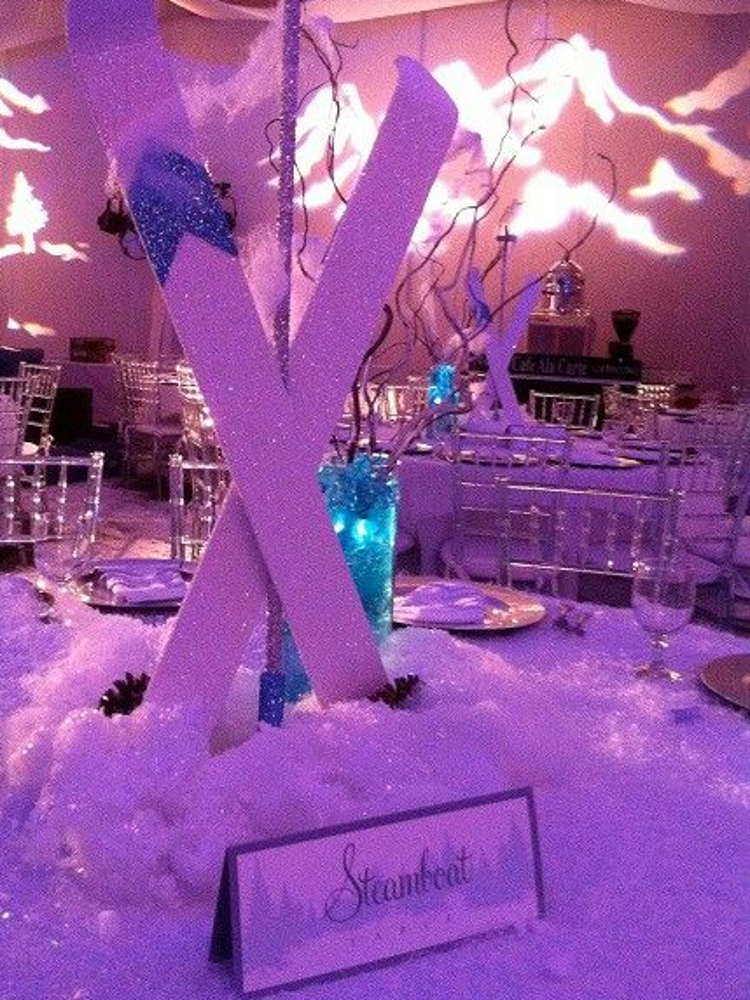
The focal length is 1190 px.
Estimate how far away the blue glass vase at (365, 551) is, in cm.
117.6
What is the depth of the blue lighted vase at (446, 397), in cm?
331.8
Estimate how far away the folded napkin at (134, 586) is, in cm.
160.6
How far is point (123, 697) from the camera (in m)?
0.970
